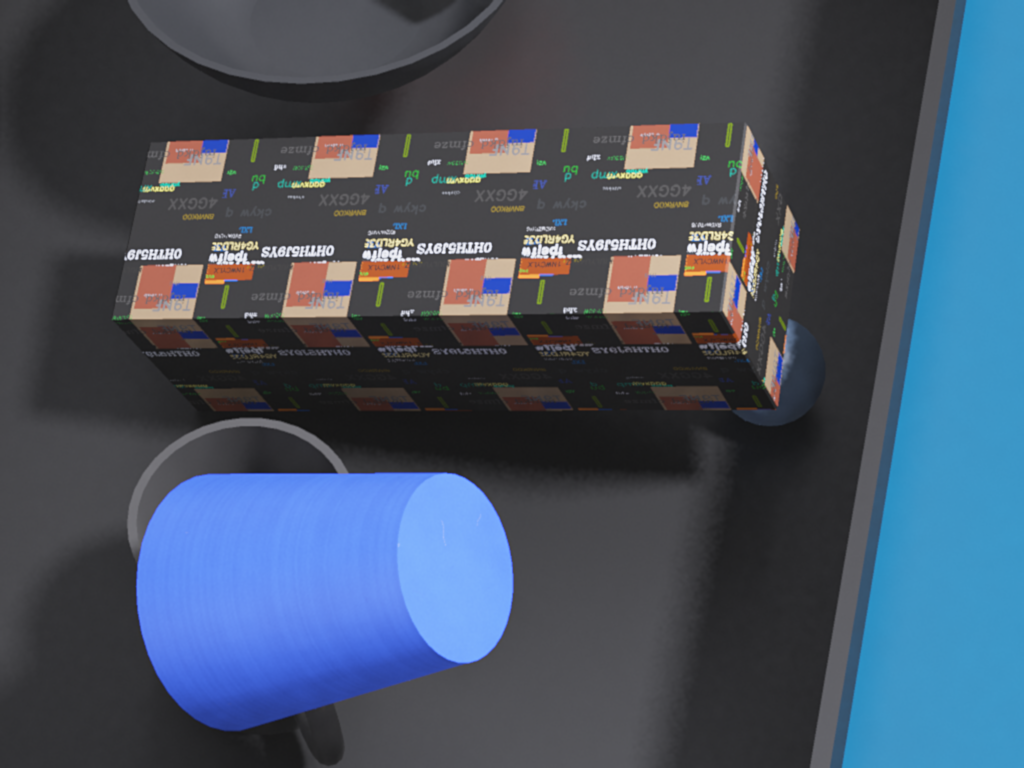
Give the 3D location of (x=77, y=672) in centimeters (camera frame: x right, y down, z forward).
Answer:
(-15.2, 10.1, 110.8)

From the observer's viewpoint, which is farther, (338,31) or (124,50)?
(124,50)

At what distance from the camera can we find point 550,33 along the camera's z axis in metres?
1.256

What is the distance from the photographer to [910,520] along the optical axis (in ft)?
3.705

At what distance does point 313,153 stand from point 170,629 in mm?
220

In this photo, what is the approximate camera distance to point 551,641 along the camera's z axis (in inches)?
43.53

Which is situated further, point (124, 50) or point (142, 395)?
point (124, 50)

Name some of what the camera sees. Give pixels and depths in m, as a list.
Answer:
- box [464, 271]: 1.064 m

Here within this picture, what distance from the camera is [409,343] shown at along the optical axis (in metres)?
1.084

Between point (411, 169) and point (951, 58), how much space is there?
0.212m

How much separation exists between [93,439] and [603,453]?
0.187m

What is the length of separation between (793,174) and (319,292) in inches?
8.83

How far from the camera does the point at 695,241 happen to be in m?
1.040

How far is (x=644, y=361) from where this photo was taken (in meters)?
1.069

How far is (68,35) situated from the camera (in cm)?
126.7

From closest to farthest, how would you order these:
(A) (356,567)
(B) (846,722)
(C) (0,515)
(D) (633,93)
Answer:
(A) (356,567) → (B) (846,722) → (C) (0,515) → (D) (633,93)

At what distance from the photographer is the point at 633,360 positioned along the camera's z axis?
107.0cm

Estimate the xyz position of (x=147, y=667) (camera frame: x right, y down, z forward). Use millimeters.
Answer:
(-128, 99, 1107)
